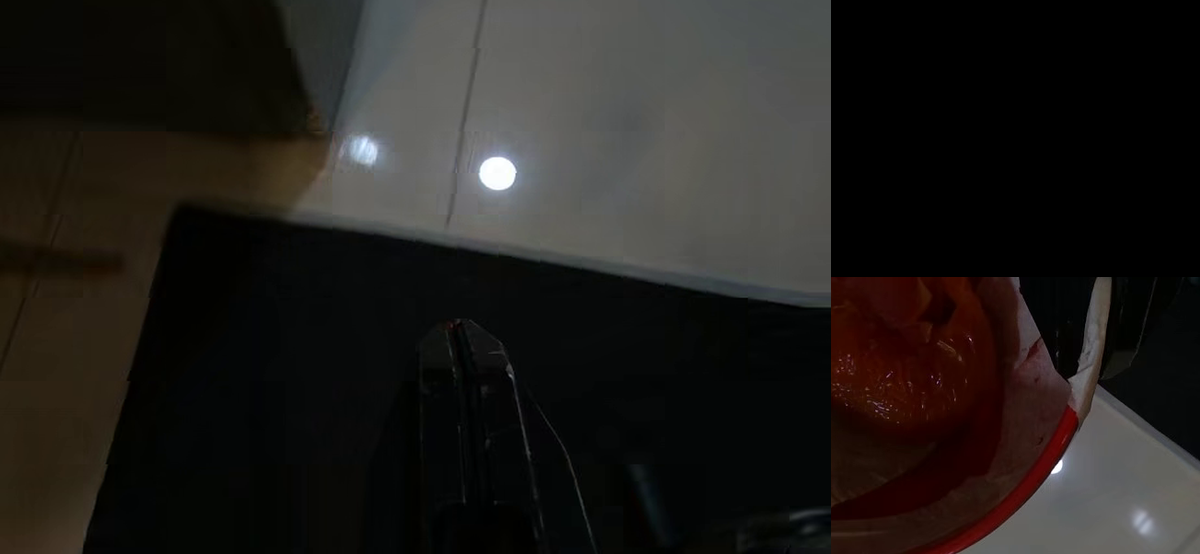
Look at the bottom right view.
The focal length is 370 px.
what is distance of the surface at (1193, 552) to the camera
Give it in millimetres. 697 millimetres
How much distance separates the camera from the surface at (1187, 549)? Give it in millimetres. 699 millimetres
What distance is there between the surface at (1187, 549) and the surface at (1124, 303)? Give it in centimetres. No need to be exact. 77 centimetres
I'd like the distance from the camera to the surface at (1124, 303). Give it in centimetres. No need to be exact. 7 centimetres
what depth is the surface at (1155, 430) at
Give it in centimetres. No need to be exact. 66 centimetres
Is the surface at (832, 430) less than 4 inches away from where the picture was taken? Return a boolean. false
